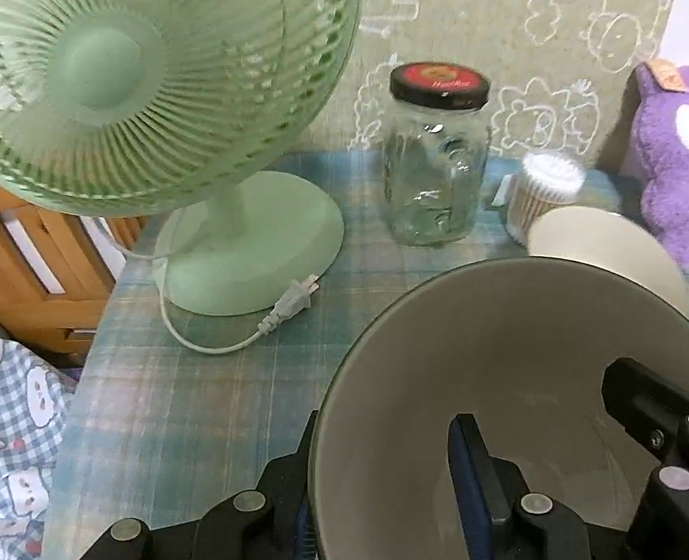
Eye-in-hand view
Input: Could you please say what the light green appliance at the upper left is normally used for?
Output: Blowing air to cool people
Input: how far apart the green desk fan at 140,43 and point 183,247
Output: 0.224 m
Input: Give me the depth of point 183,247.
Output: 0.333 m
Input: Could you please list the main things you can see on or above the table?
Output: Fan, glass jar, cotton swabs, bowls, purple plush
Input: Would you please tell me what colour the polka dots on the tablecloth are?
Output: The tablecloth has no polka dots; it has a plaid pattern.
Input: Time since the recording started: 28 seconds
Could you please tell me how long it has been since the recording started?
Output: 28 seconds
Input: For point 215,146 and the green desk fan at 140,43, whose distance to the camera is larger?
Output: point 215,146
